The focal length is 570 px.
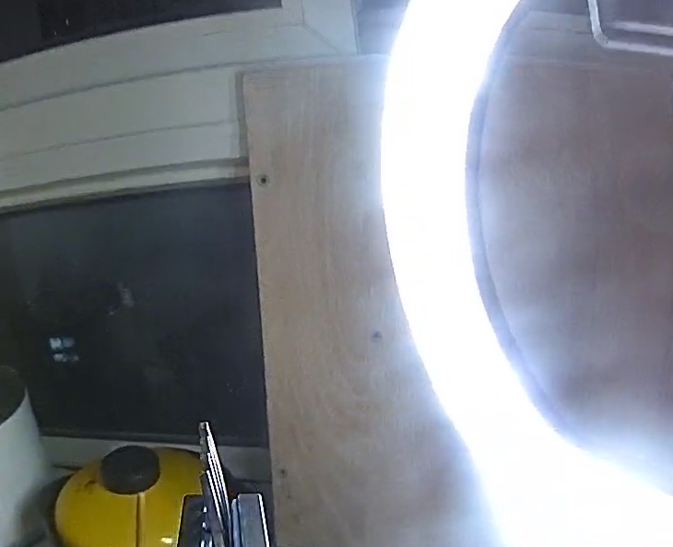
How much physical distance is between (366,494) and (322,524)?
0.168 feet

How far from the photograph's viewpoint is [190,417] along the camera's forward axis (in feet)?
1.97

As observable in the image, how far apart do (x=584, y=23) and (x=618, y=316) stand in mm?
253

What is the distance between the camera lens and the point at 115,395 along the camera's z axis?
0.60 meters

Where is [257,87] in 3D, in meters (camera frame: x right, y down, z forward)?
(-0.054, -0.141, 0.410)

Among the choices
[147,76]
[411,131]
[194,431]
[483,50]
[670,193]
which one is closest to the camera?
[483,50]

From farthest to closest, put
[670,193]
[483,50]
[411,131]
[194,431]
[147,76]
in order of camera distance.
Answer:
[194,431] > [147,76] > [670,193] > [411,131] > [483,50]

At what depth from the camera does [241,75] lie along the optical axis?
1.399 ft

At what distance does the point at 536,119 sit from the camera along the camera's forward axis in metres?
0.40

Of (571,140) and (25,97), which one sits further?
(25,97)

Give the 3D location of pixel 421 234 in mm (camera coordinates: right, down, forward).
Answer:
(31, -14, 204)

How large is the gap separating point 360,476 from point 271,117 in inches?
11.73

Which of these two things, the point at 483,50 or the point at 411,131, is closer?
the point at 483,50

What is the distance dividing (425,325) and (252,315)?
0.36 metres

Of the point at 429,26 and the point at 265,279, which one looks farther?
the point at 265,279

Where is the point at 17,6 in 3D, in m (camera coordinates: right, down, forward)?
(-0.283, -0.269, 0.438)

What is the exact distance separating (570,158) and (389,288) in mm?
174

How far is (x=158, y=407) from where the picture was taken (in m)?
0.60

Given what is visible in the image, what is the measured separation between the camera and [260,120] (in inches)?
16.33

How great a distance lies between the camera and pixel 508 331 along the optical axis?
8.10 inches

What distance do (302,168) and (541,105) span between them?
18.8 centimetres

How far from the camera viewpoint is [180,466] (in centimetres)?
44.8

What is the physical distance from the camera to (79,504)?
0.40 meters
